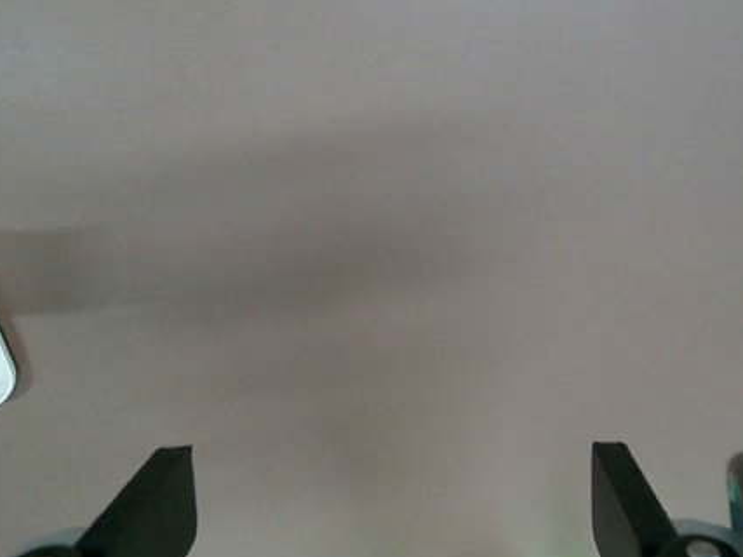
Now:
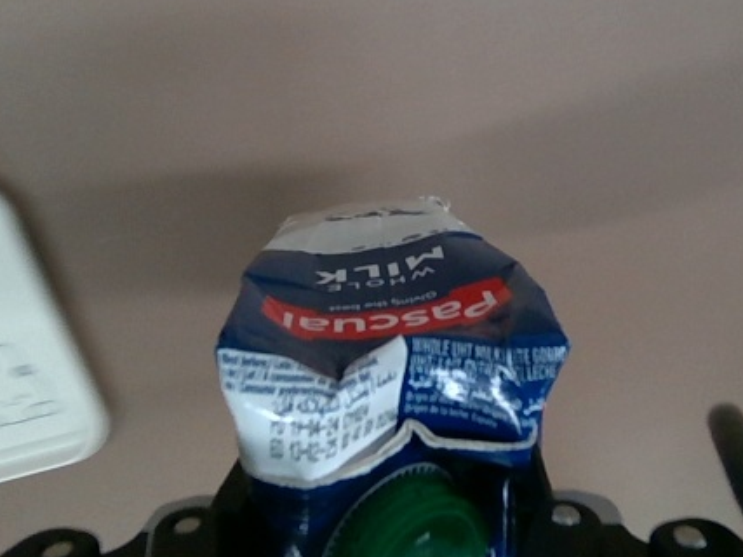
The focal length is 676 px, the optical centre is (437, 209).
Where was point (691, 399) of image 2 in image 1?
[513, 397]
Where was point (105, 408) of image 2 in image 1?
[15, 365]
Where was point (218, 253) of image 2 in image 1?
[92, 243]
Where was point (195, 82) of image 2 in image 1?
[67, 111]
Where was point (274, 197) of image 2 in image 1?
[130, 200]
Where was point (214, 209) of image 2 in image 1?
[87, 208]
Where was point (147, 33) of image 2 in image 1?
[32, 76]
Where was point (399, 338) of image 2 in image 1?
out of view
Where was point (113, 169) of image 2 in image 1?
[14, 176]
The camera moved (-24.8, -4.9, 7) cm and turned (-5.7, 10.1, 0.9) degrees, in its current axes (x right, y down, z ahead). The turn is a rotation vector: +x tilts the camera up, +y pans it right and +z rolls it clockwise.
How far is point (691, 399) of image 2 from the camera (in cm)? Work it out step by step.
Match in image 1: (513, 397)
Lens distortion: small
Corrected for the turn = (513, 397) rotated by (5.7, -10.1, -0.9) degrees = (395, 325)
Shift in x = 395 − 691 = -296 px
Pixels from centre = 395 − 437 = -42 px
Depth = (focal length × move right − pixels from centre × move ahead) / shift = (676 × (-24.8) − (-42) × 7) / (-296) = (-16764.8 − (-294)) / (-296) = -16470.8 / (-296) = 55.6 cm
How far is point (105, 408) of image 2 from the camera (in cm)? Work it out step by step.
Match in image 1: (15, 365)
Lens distortion: small
Corrected for the turn = (15, 365) rotated by (5.7, -10.1, -0.9) degrees = (-160, 320)
Shift in x = -160 − 105 = -265 px
Pixels from centre = -160 − 437 = -597 px
Depth = (focal length × move right − pixels from centre × move ahead) / shift = (676 × (-24.8) − (-597) × 7) / (-265) = (-16764.8 − (-4179)) / (-265) = -12585.8 / (-265) = 47.5 cm
